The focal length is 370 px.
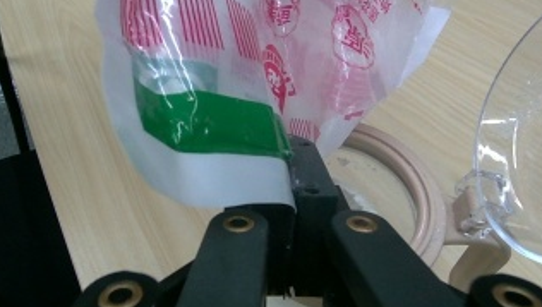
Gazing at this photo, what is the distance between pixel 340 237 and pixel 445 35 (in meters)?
0.367

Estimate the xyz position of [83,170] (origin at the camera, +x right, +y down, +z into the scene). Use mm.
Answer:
(-137, 13, 262)

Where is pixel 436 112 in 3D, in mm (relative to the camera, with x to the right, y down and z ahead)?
(133, -33, 309)

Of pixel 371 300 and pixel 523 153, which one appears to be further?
pixel 523 153

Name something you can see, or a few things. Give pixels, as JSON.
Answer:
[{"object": "green band", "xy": [213, 126]}]

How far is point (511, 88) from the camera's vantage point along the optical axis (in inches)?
5.26

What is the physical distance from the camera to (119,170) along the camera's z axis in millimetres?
263

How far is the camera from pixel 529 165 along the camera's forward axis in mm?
133

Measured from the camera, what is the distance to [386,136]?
16.6 cm

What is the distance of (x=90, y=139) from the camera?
280 millimetres

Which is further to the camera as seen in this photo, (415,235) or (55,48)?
(55,48)

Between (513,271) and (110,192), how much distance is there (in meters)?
0.256

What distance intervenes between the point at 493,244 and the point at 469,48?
11.00 inches

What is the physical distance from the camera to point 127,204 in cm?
24.6

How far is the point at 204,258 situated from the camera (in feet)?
0.213

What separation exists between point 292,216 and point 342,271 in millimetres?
17

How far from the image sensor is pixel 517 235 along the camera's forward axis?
0.118 m

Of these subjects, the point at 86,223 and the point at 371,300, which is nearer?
the point at 371,300
